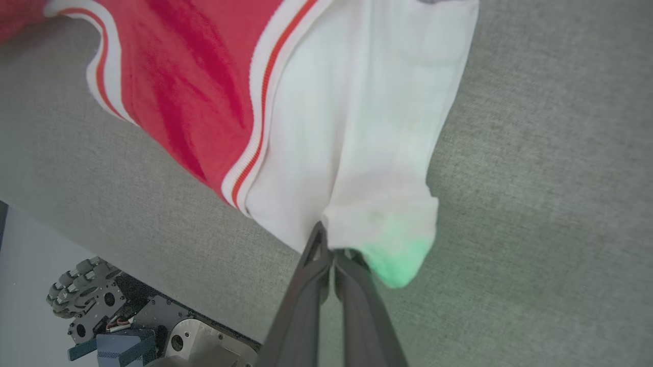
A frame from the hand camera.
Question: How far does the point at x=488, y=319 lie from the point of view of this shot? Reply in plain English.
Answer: Approximately 5.5 in.

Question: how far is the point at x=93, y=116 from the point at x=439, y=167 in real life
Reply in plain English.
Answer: About 10.1 in, straight-line.

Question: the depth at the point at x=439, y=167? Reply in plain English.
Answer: The point at x=439, y=167 sits about 5.3 in away.

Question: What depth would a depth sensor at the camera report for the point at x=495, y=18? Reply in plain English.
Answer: It's roughly 4.6 in from the lens.

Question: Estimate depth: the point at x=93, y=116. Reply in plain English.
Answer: About 7.6 in from the camera.

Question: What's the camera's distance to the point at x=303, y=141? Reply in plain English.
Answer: It's about 5.3 in away.

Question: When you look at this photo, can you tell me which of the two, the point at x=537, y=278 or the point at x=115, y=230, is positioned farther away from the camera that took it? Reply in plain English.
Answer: The point at x=115, y=230 is the more distant one.

